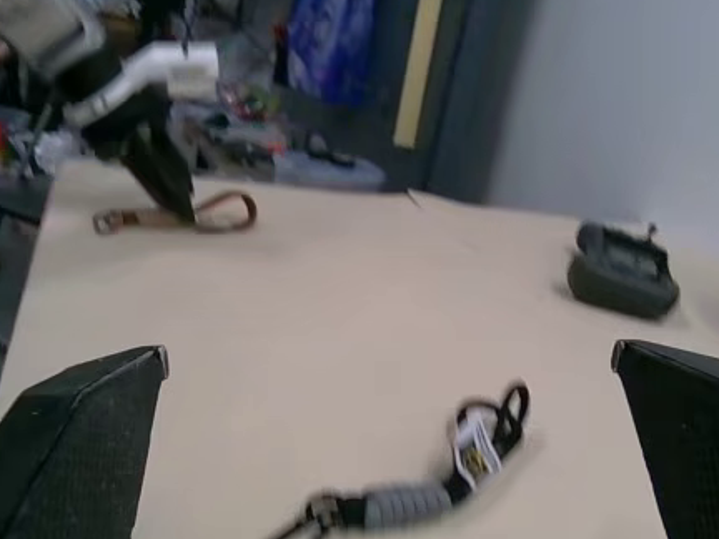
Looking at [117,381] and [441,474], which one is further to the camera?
[441,474]

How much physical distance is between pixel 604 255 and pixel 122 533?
22.57 inches

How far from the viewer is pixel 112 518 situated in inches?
3.11

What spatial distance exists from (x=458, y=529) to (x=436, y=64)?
98.5 centimetres

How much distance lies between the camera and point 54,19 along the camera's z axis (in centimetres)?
43.5

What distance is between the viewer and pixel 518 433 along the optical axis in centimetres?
30.8

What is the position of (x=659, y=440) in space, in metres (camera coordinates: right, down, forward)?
(0.042, 0.024, 0.090)

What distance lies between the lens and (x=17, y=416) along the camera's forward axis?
70 mm

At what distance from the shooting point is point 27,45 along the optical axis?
1.437 feet

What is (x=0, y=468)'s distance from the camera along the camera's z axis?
6.2cm

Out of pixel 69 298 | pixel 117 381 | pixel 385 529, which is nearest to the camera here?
pixel 117 381

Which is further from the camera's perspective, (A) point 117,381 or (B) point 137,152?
(B) point 137,152

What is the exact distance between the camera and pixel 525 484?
11.43 inches

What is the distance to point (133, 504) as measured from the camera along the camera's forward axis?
88mm

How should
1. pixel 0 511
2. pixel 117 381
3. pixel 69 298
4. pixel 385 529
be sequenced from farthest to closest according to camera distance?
pixel 69 298 → pixel 385 529 → pixel 117 381 → pixel 0 511

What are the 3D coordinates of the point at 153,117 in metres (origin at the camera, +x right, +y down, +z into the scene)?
(-0.151, -0.112, 0.492)

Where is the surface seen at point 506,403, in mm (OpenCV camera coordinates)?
(72, 65, 316)

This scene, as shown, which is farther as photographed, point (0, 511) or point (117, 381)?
point (117, 381)

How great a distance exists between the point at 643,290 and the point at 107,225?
0.432 meters

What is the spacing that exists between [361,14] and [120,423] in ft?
4.350

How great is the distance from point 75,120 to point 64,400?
1.500 feet

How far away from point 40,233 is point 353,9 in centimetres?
97.8

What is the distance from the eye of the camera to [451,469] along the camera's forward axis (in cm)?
29.1
